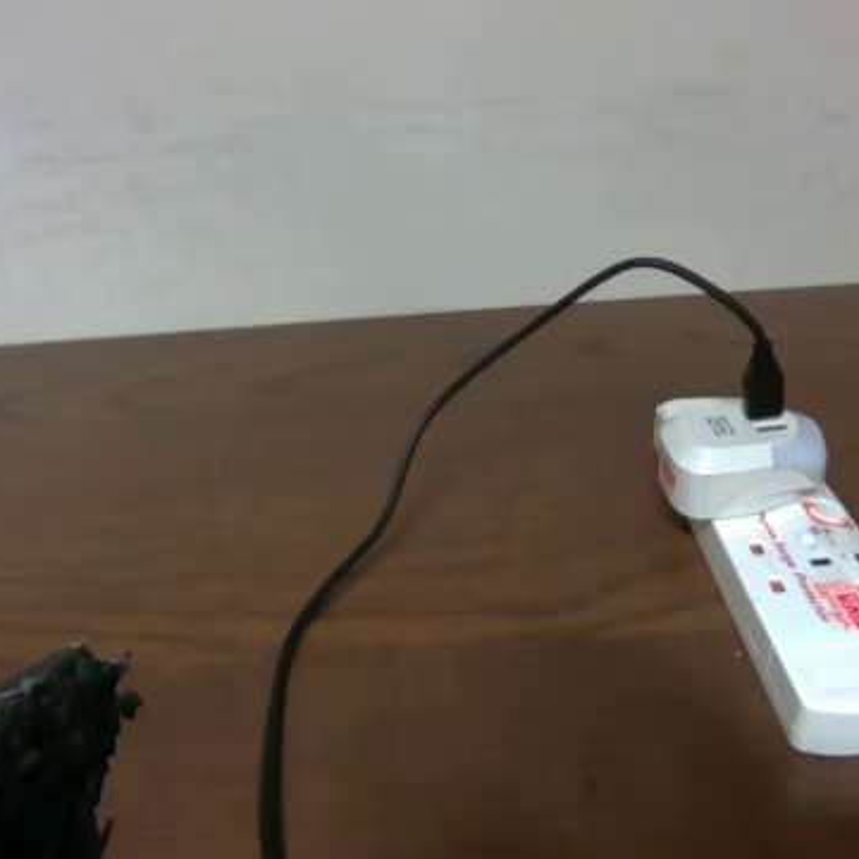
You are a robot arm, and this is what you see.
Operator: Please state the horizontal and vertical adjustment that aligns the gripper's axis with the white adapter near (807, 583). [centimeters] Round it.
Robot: 13 cm to the right; 11 cm down
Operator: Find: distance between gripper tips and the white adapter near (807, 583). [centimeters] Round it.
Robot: 25 cm
